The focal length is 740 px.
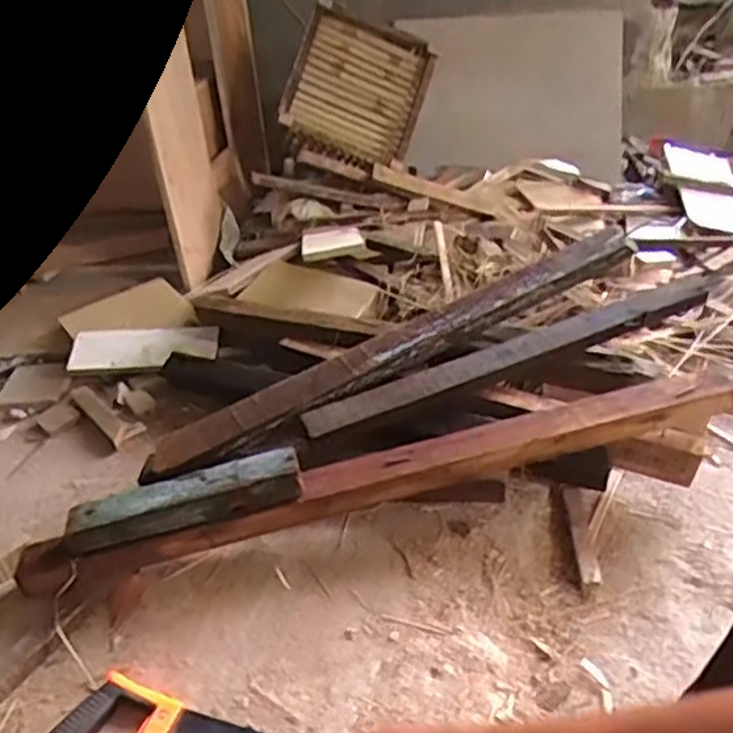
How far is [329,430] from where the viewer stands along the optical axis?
3.474ft

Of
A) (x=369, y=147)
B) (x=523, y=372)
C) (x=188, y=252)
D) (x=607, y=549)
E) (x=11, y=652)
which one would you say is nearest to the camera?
(x=11, y=652)

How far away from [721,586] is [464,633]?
0.34 metres

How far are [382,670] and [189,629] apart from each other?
0.25 meters

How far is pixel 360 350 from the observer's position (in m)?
1.13

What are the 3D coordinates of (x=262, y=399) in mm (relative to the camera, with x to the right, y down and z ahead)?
(-153, 49, 1089)

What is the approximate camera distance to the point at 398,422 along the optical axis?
3.583ft

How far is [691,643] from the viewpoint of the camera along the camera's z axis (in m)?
0.87

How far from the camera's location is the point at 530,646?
0.87m

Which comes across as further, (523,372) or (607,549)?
(523,372)

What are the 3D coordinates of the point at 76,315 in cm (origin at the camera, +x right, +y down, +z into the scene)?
(-56.1, -9.8, 144.3)

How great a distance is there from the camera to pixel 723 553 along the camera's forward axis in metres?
0.97

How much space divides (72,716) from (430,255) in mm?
947

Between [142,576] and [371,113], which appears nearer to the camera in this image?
[142,576]

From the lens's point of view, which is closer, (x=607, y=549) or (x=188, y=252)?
(x=607, y=549)

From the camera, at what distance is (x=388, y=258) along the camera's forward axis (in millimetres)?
1434

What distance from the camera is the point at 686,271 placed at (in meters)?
1.53

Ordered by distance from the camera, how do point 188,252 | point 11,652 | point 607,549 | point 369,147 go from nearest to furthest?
1. point 11,652
2. point 607,549
3. point 188,252
4. point 369,147

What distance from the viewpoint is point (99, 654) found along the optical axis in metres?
0.88

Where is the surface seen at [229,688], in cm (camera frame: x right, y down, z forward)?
(-15.2, 35.8, 82.3)

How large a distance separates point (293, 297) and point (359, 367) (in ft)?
1.19

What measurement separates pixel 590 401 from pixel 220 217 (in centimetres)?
103.8

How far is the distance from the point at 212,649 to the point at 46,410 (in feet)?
2.01
